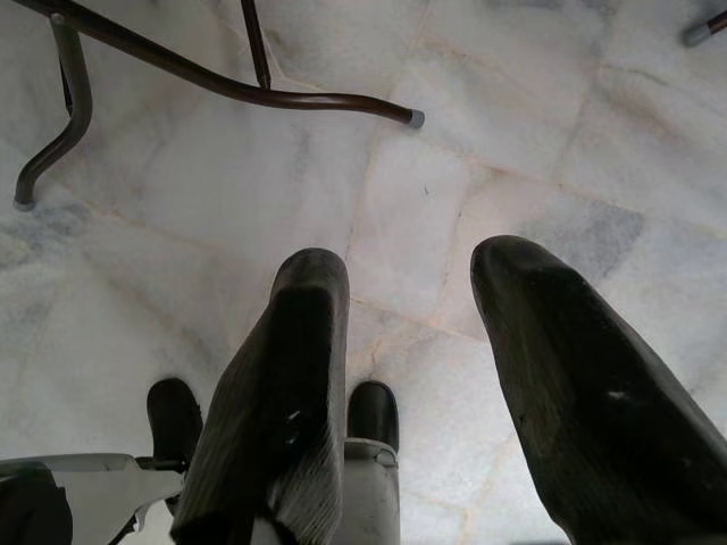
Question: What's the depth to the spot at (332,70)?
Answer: 70.9 cm.

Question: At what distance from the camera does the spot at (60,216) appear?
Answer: 71.2 cm.

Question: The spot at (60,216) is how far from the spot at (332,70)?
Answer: 48.2 cm.

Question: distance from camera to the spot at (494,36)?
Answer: 70.0 cm.

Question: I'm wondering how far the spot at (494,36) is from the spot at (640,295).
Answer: 44.4 cm.

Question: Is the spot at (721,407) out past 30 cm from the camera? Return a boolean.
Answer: True

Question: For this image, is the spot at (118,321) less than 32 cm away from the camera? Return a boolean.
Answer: False

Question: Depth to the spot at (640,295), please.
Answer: 65.2 cm.

